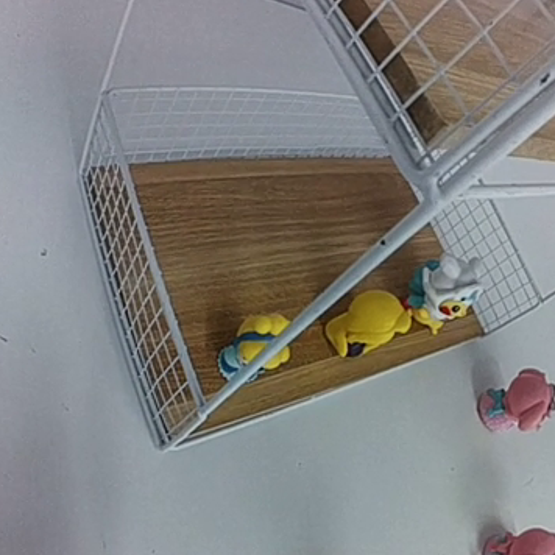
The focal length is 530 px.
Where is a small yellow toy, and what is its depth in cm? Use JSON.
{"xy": [376, 315], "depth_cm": 33.3}
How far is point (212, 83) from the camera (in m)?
0.42
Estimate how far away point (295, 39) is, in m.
0.51
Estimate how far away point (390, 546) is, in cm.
34.3
